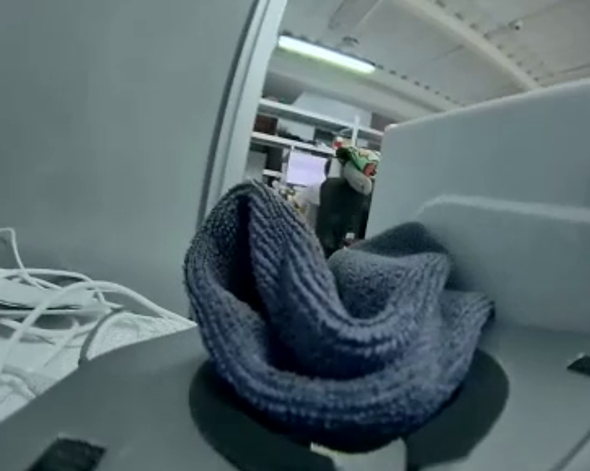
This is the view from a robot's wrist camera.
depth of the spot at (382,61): 2.79 meters.
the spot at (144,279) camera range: 0.42 meters.
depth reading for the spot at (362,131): 3.19 meters.
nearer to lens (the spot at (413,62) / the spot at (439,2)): The spot at (439,2).
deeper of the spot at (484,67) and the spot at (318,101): The spot at (318,101).
